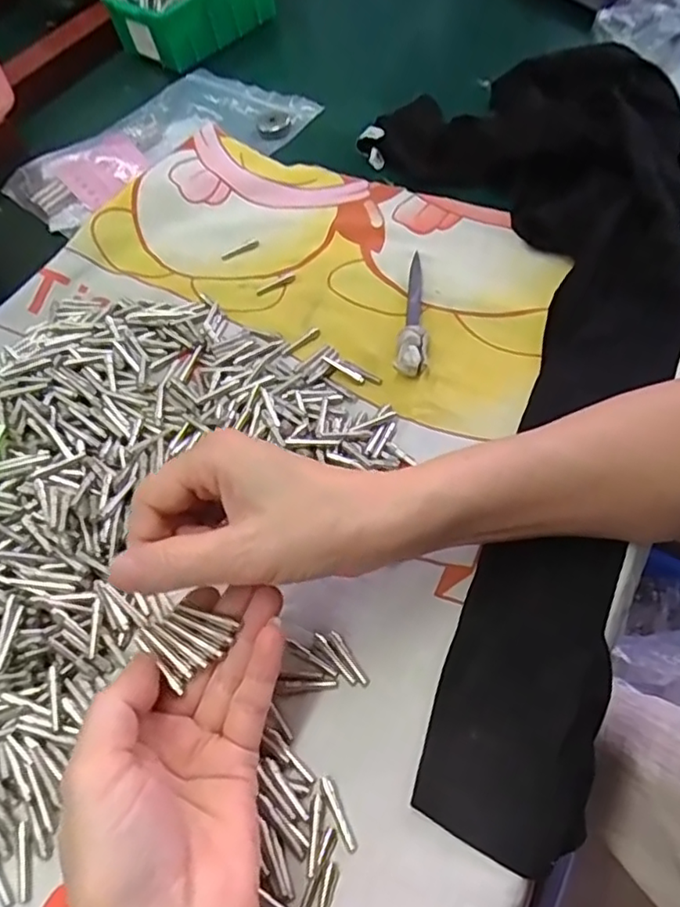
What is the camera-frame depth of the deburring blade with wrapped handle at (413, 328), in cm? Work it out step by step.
Edges: (417, 250), (409, 377)
Physical span across the line of sight: about 8.1 cm
Span in the image = sqrt((417 - 409)^2 + (377 - 250)^2) = 127 px
Focal length: about 620 px
Depth = focal length * physical span / span in the image = 620 * 8.1 / 127 = 39.5 cm
